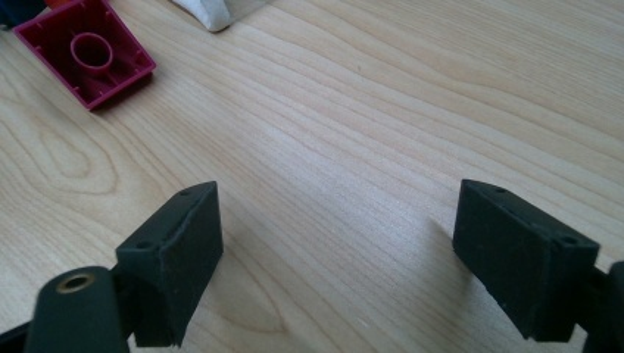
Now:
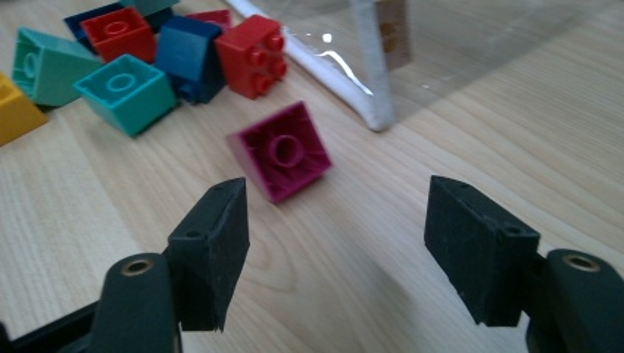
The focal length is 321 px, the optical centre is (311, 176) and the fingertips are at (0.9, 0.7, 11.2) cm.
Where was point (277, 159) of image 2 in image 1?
[81, 61]
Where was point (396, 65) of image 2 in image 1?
out of view
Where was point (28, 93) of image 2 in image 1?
out of view
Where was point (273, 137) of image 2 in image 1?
[73, 35]
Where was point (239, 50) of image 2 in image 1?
out of view
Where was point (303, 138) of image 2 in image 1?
[111, 37]
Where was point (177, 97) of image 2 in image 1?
out of view
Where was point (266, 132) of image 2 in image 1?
[62, 29]
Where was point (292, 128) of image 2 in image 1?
[93, 25]
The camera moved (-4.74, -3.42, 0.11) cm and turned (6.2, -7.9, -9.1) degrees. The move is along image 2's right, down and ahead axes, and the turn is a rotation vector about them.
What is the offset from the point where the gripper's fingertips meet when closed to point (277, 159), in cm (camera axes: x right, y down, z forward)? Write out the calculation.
In image 1: (81, 61)
Lens distortion: small
Without the rotation = (81, 61) rotated by (-6.2, 7.9, 9.1) degrees = (164, 79)
Shift in x = 164 − 277 = -113 px
Pixels from centre = 164 − 311 = -147 px
Depth = (focal length × move right − pixels from centre × move ahead) / shift = (321 × (-4.74) − (-147) × 0.11) / (-113) = (-1521.54 − (-16.17)) / (-113) = -1505.37 / (-113) = 13.3 cm
Right of the camera = (x − centre x) × depth / focal length = (277 − 311) × 13.3 / 321 = -1.4 cm
Down from the camera = (y − centre y) × depth / focal length = (159 − 176) × 13.3 / 321 = -0.7 cm
Offset = (right, down, depth) − fingertips = (-1.4, -0.7, 13.3) − (0.9, 0.7, 11.2) = (-2.3, -1.4, 2.1) cm
Between the fingers? no
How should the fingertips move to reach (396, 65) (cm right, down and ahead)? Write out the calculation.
In image 1: out of view, so can't triangulate
Depth by eye ≈ 15.3 cm
Right of the camera = (x − centre x) × depth / focal length = (396 − 311) × 15.3 / 321 = 4.1 cm
Down from the camera = (y − centre y) × depth / focal length = (65 − 176) × 15.3 / 321 = -5.3 cm
Offset = (right, down, depth) − fingertips = (4.1, -5.3, 15.3) − (0.9, 0.7, 11.2) = (3.2, -6.0, 4.1) cm
Between the fingers? no
